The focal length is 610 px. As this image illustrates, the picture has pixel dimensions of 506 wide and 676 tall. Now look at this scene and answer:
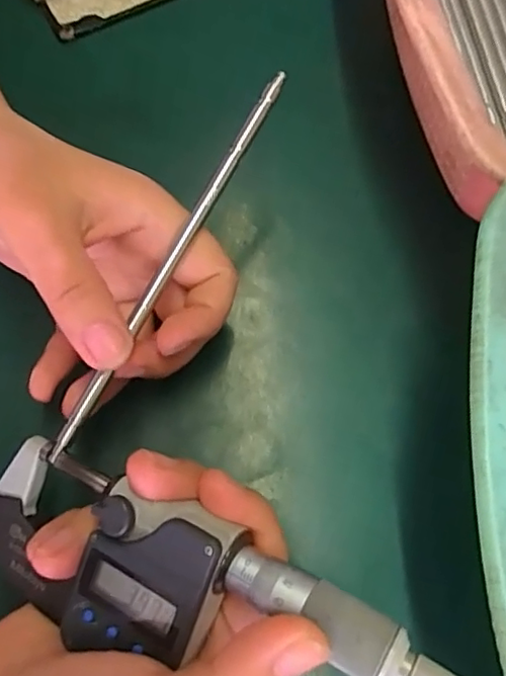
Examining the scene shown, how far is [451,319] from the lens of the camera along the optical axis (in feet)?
0.873

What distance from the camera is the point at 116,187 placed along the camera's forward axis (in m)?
0.219

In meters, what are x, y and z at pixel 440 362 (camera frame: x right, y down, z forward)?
(0.080, 0.013, 0.261)

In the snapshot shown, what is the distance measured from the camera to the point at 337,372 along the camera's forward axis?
27.4 centimetres

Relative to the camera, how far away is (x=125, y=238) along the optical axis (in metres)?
0.224

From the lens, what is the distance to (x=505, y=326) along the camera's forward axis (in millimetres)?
179

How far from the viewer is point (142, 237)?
223mm

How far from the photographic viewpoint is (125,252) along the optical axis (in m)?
0.228

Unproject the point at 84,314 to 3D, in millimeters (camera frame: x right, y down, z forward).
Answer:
(-54, -6, 197)

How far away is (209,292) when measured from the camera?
22.8cm

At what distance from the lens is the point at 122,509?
0.179 metres
